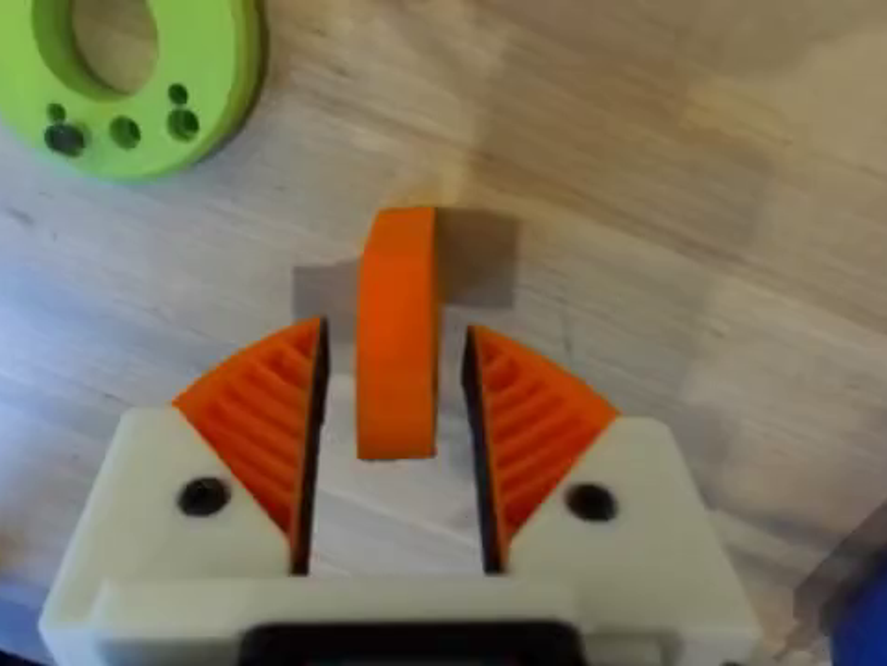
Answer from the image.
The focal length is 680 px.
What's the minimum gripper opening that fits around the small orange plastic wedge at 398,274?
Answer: About 2.3 cm.
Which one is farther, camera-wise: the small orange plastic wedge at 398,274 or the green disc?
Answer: The green disc.
